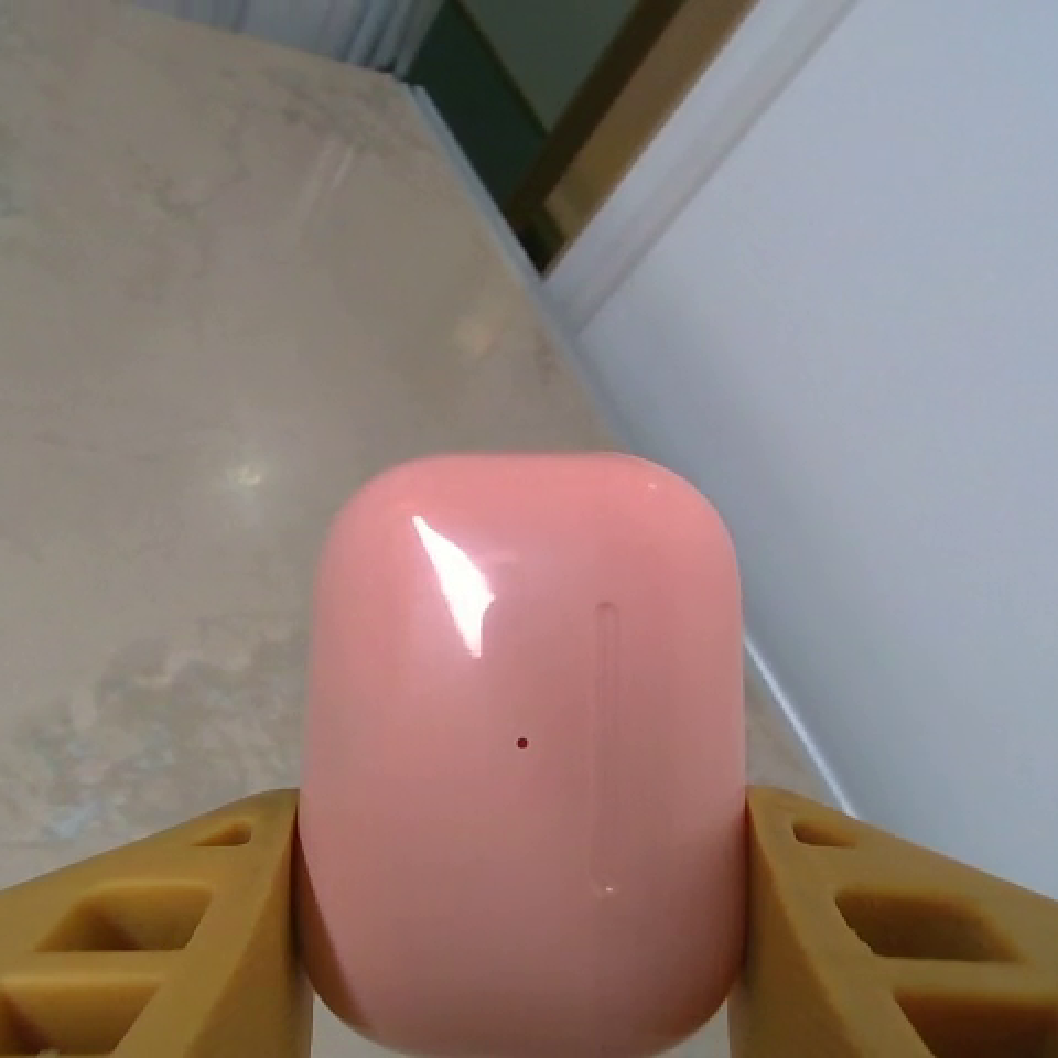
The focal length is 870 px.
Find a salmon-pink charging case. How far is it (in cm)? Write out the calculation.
Position in the image: (521, 803)
Edges: (305, 756), (743, 756)
Size in the image = 743 - 305 = 438 px
Physical size ≈ 4.2 cm
Distance = focal length * physical size / size in the image = 870 * 4.2 / 438 = 8.3 cm
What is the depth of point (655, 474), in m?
0.09
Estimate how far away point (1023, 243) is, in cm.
50.8
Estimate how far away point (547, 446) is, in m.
0.58
